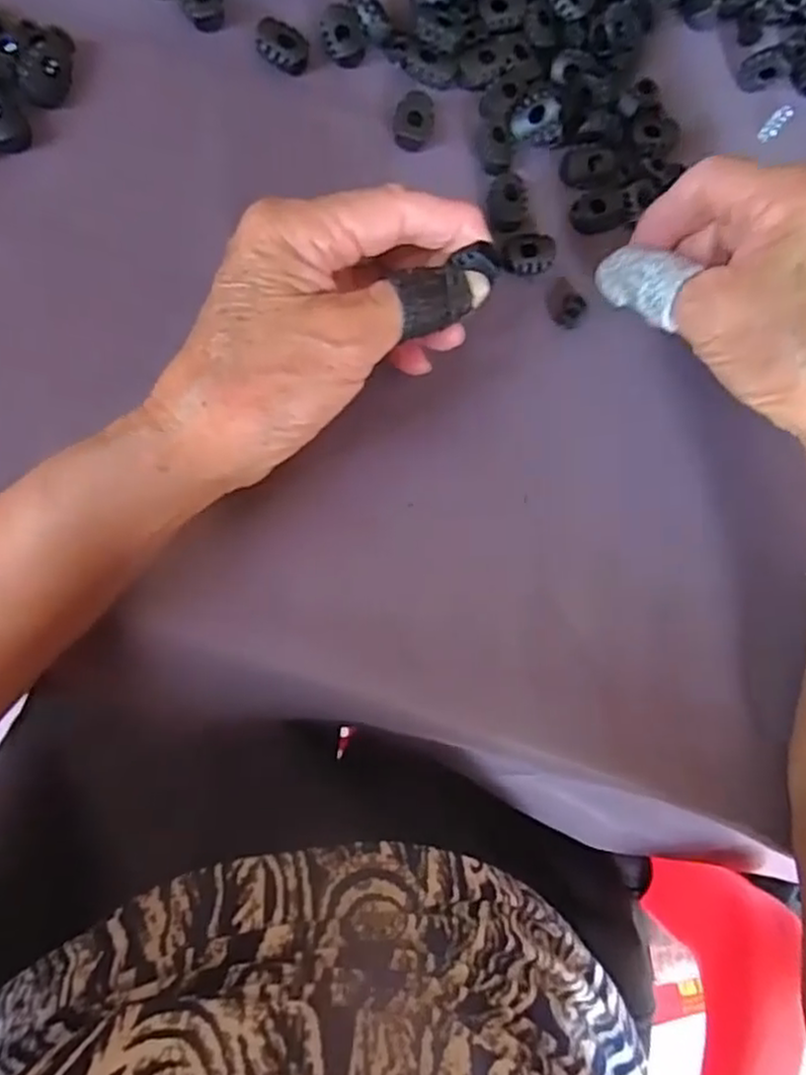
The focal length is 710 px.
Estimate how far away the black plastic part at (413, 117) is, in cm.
30.2
